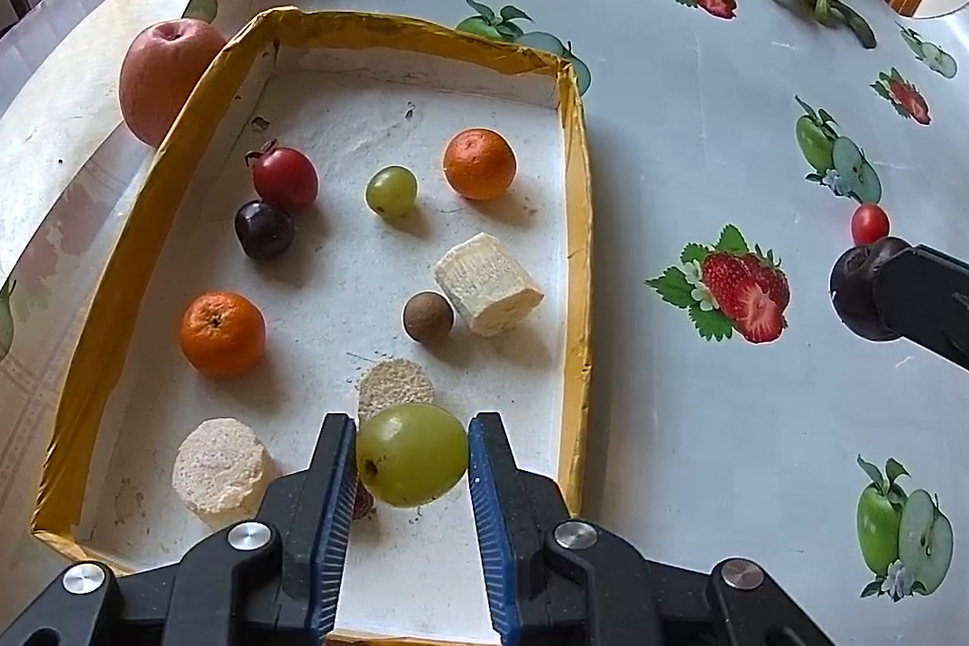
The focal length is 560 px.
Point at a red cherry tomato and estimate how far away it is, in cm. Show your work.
Location: (284, 177)
Edge pixels: (274, 145), (294, 210)
Apparent size = √((294 - 274)² + (210 - 145)²) = 68 px
Real size ≈ 3.3 cm
Depth = focal length · real size / apparent size = 560 · 3.3 / 68 = 27.2 cm
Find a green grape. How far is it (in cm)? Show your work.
Location: (410, 446)
Edge pixels: (411, 403), (411, 506)
Apparent size = 506 - 403 = 103 px
Real size ≈ 2.3 cm
Depth = focal length · real size / apparent size = 560 · 2.3 / 103 = 12.5 cm
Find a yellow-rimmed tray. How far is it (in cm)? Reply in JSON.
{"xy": [370, 92], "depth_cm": 31.5}
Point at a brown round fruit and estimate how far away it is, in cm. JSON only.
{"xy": [425, 316], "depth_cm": 22.8}
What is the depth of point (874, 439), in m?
0.21
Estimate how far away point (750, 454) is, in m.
0.22
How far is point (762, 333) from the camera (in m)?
0.25
